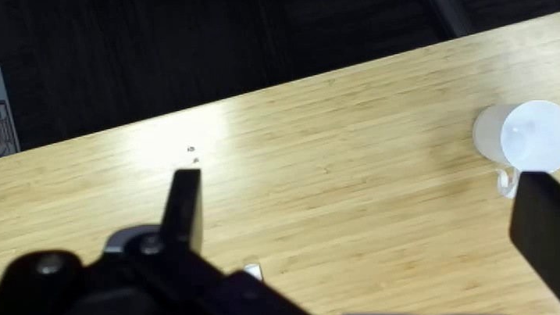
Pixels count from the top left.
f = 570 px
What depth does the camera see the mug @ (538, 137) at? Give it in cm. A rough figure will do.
Somewhere near 58 cm.
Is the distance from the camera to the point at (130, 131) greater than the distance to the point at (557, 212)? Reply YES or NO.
YES
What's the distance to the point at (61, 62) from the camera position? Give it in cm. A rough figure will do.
Looks like 139 cm.
